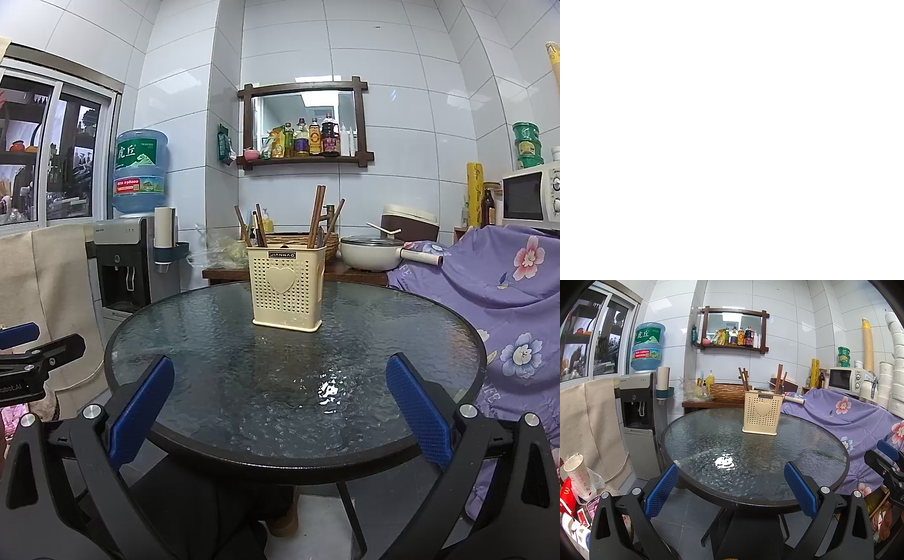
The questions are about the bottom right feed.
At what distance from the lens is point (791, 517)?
73.9 cm

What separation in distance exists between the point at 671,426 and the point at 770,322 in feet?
5.033

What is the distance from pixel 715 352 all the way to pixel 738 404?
2.360ft

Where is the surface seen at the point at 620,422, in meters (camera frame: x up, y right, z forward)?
(0.023, -0.890, 0.772)

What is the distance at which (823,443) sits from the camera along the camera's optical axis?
43.5cm

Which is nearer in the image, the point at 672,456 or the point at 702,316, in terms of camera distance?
the point at 672,456

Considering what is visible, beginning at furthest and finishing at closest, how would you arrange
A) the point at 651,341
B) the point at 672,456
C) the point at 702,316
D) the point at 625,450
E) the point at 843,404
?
1. the point at 702,316
2. the point at 625,450
3. the point at 843,404
4. the point at 651,341
5. the point at 672,456

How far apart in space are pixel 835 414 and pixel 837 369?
1.617ft

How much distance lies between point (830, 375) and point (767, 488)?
1.349 m

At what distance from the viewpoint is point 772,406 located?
0.448 metres

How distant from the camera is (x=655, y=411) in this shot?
848mm

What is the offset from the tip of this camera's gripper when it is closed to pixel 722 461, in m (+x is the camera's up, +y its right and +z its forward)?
(-0.056, -0.024, 0.187)

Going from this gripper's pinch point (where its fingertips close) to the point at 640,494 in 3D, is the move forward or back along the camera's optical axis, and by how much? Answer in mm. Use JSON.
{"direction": "back", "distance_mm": 70}

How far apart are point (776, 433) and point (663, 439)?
1.406 feet

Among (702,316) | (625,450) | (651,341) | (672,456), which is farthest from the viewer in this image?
(702,316)

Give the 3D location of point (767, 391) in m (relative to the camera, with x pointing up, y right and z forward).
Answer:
(0.270, 0.287, 1.004)

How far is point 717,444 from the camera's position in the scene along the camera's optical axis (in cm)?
40.4

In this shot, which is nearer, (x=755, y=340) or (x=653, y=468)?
(x=653, y=468)

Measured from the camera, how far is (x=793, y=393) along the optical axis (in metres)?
1.068

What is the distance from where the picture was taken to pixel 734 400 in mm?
1057

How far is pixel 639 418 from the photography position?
831mm

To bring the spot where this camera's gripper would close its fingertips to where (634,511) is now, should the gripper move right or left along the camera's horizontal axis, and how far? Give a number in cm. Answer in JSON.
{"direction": "left", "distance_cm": 5.6}

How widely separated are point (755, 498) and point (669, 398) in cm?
107.2

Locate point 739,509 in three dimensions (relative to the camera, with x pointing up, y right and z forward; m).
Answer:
(-0.147, 0.012, 0.197)

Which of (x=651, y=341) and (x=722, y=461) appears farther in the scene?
(x=651, y=341)

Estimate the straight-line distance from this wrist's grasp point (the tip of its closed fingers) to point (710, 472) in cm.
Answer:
16.9

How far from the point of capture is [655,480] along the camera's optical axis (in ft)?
0.256
